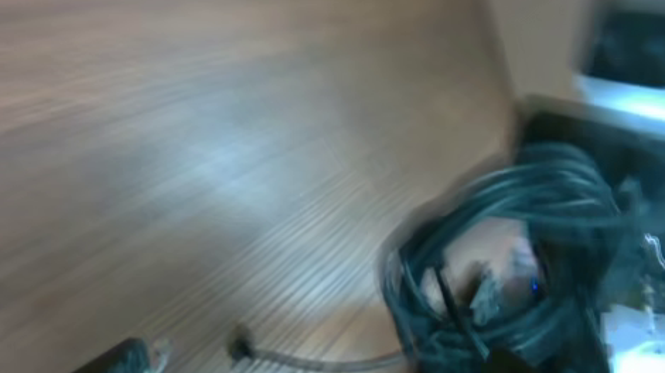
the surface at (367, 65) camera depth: 20 in.
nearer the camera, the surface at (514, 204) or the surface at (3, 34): The surface at (514, 204).
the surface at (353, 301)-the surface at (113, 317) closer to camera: The surface at (113, 317).
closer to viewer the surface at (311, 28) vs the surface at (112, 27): The surface at (112, 27).
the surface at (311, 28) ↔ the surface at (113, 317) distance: 12 in.
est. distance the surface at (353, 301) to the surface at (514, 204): 11 in.
